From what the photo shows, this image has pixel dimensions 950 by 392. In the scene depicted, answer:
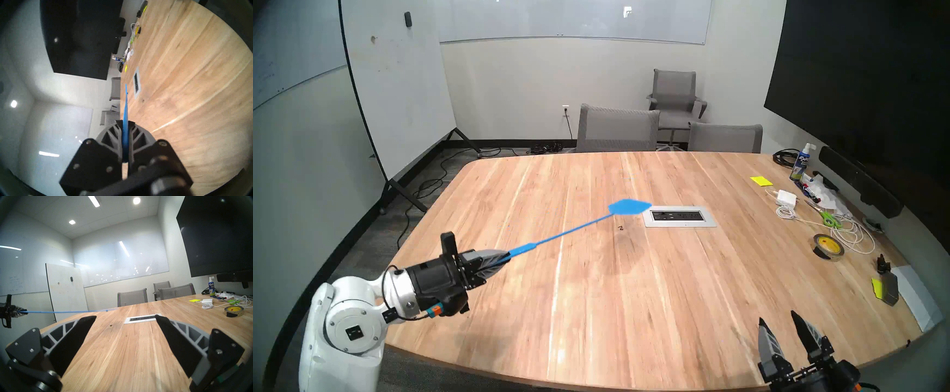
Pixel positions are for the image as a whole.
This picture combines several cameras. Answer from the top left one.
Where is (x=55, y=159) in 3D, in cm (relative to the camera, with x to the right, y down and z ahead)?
(-168.1, 148.2, 191.4)

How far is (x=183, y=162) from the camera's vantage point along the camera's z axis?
0.23 metres

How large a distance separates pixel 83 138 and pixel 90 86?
1380mm

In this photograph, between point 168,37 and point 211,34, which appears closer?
point 211,34

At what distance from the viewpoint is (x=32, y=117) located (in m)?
2.22

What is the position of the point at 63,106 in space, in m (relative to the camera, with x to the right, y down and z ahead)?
(-1.825, 0.281, 2.676)

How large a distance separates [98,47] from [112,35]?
24.9 centimetres

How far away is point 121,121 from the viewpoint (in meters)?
0.12

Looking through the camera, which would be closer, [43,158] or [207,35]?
[207,35]

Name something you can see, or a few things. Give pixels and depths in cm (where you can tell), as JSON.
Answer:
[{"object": "blue fly swatter", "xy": [125, 116]}, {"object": "tiny dark bug", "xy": [143, 100], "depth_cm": 55.7}]

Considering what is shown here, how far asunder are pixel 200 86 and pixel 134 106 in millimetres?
480

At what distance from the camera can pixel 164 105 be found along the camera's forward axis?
35.9 centimetres

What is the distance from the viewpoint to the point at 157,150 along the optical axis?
0.07m

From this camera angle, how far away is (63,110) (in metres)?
2.61

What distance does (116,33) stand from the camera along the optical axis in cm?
107.8

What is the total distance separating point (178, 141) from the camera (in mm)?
266

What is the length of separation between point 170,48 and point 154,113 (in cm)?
28.0
